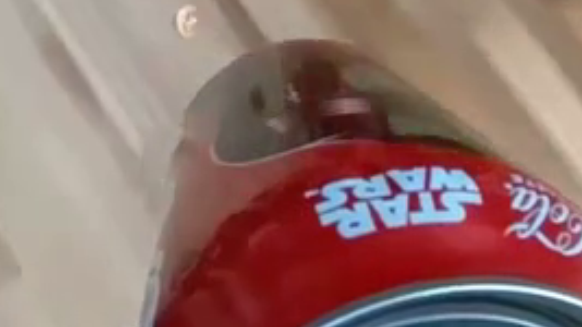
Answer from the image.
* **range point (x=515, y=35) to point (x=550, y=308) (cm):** 18
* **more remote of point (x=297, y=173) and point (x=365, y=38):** point (x=365, y=38)
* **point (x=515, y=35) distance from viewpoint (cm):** 23
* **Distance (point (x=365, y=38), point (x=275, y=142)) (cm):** 15
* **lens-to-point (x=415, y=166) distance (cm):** 8
